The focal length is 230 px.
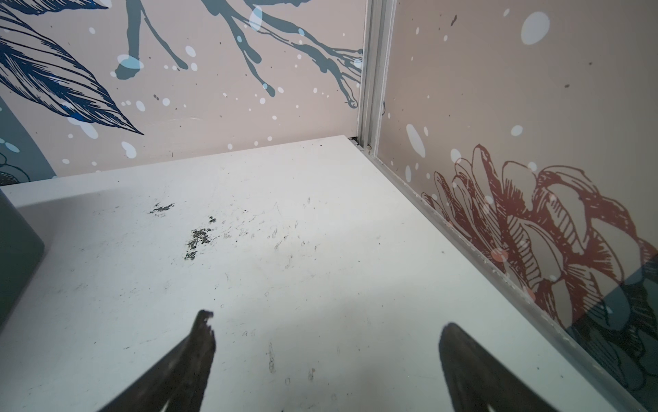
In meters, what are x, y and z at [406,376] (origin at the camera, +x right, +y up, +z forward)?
(0.059, -0.122, 0.172)

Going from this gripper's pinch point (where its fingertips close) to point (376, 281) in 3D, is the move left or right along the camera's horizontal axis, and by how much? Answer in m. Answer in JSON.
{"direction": "right", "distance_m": 0.051}

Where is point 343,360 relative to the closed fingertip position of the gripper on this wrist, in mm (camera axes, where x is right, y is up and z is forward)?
(13, -65, 86)

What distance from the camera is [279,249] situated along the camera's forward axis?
26.4 cm

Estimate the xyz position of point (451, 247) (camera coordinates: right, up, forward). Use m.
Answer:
(0.144, -0.049, 0.268)

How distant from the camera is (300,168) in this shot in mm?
401

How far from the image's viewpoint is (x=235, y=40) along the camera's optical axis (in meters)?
0.377

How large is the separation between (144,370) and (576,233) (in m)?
0.381

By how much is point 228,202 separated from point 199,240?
70 mm

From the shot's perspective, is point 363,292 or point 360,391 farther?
point 363,292

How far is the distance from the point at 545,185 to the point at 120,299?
16.57 inches

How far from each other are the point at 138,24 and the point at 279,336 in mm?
442

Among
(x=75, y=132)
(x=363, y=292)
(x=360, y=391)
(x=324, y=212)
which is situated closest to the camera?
(x=360, y=391)

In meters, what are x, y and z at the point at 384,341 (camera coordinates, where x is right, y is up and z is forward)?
(0.047, -0.108, 0.191)

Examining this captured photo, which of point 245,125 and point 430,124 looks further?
point 245,125

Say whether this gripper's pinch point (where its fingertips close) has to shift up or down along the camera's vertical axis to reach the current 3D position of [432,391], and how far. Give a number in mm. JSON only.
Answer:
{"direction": "down", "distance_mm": 77}

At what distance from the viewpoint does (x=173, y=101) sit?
1.292 ft

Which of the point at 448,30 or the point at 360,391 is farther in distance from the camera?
the point at 448,30

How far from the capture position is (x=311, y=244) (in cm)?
26.9

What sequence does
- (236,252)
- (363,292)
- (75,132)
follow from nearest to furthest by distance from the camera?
(363,292), (236,252), (75,132)

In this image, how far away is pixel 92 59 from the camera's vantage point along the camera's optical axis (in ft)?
1.107

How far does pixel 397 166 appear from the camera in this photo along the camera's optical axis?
0.459 metres

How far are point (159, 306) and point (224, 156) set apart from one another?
0.928 feet

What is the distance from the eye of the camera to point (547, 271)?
0.798 feet

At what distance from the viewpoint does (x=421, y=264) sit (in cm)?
25.0

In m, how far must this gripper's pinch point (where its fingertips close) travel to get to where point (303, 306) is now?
0.127

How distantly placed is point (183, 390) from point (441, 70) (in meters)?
0.382
